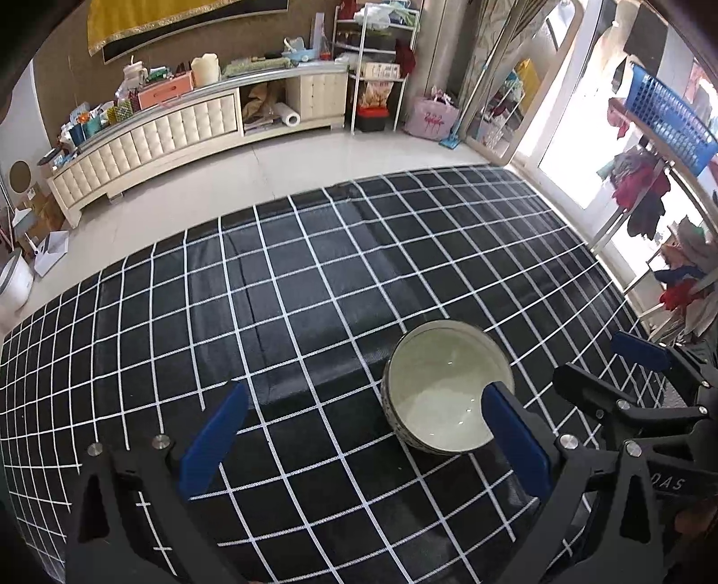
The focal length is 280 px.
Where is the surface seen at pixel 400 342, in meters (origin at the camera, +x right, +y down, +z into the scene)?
(0.026, 0.029, 0.186)

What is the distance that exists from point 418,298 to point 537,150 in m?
1.661

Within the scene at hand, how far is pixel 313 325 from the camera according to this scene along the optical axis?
0.245 m

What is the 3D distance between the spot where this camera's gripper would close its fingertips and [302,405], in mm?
102

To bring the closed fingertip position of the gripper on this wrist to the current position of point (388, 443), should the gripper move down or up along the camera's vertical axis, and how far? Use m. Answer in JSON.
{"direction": "down", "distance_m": 0.078}

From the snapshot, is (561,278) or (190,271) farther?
(561,278)

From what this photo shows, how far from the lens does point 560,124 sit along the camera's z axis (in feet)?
3.325

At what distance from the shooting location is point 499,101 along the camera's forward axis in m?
1.539

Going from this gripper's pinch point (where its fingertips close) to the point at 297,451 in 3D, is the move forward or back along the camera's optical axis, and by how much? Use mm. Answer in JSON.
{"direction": "forward", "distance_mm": 55}

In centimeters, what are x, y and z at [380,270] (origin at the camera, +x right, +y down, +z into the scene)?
(1.9, -3.2, 28.7)

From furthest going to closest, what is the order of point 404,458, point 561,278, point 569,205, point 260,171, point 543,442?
point 569,205
point 260,171
point 561,278
point 404,458
point 543,442

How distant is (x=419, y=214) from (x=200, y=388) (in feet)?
1.059

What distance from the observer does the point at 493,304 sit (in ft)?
0.921

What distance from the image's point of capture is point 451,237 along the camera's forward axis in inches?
12.95

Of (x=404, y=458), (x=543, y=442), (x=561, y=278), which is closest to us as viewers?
(x=543, y=442)

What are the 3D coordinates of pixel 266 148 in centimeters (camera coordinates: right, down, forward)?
(-48.2, -75.8, 116.3)

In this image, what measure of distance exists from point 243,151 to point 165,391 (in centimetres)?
132.9

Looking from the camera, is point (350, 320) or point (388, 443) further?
point (350, 320)

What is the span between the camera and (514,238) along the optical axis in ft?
1.148

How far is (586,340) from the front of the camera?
0.269 meters

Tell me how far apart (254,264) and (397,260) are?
0.155 m

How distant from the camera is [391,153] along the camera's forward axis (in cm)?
124.1

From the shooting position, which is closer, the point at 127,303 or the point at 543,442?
the point at 543,442

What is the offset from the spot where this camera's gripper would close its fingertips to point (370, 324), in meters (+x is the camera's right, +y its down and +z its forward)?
(0.008, -0.013, 0.122)

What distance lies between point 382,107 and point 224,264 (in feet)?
4.762

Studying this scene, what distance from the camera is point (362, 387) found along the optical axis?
22.0 cm

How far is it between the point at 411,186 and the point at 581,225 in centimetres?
145.7
